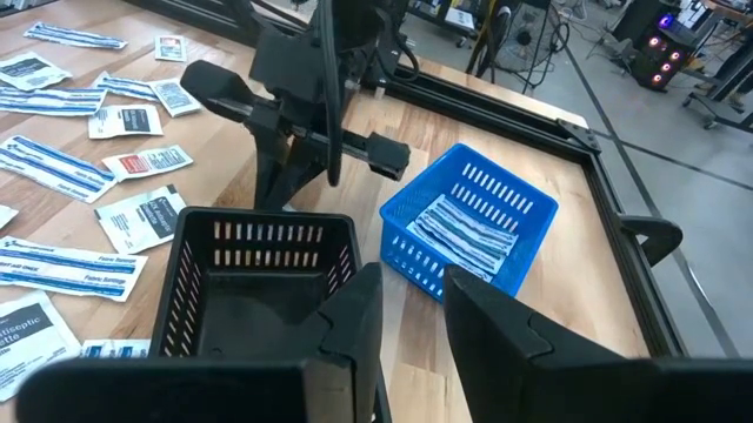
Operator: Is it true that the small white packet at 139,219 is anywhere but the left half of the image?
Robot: No.
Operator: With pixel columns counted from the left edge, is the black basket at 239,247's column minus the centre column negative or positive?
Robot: Negative.
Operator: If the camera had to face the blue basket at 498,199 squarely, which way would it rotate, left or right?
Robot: Right.
